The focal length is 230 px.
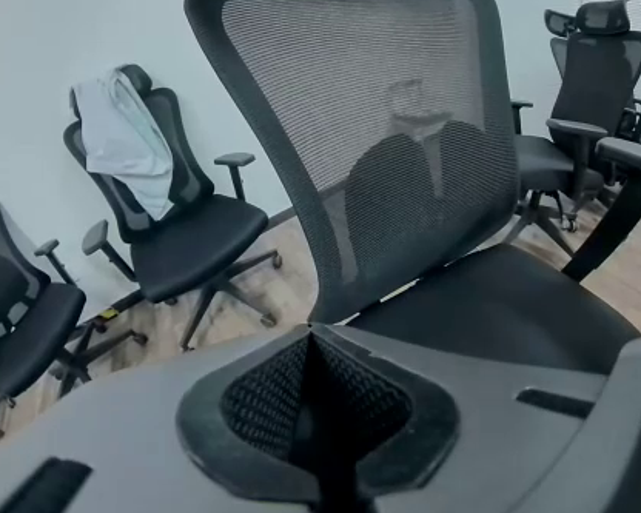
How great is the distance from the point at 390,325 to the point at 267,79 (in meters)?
0.42

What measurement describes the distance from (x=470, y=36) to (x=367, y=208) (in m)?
0.35

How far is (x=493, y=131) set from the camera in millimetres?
319

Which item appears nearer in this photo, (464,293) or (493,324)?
(493,324)

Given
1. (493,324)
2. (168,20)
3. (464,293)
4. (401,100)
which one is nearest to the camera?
(401,100)

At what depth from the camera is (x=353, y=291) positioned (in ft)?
1.10

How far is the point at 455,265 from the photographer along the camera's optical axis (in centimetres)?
48.7

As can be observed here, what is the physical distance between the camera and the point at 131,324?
108.1 cm

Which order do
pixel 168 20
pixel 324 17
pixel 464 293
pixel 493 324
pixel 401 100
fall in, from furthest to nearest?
pixel 168 20, pixel 464 293, pixel 493 324, pixel 401 100, pixel 324 17

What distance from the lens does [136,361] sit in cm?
91.1

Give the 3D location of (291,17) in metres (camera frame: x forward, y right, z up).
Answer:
(0.182, -0.030, 0.273)

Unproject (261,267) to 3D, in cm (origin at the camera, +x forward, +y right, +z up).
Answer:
(122.0, -31.3, -6.2)

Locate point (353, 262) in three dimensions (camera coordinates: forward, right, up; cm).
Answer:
(31.7, 4.5, -0.9)

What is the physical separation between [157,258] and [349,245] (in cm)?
75.0

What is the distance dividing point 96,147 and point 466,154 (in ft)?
3.69

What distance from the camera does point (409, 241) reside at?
34.4 cm

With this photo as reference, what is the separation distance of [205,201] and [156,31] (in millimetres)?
842

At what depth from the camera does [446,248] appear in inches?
15.32

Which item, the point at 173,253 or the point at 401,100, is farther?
the point at 173,253

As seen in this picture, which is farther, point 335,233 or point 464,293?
point 464,293

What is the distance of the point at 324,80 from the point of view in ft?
0.73

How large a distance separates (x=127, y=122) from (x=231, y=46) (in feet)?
2.82

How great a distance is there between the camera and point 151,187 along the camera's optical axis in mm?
789
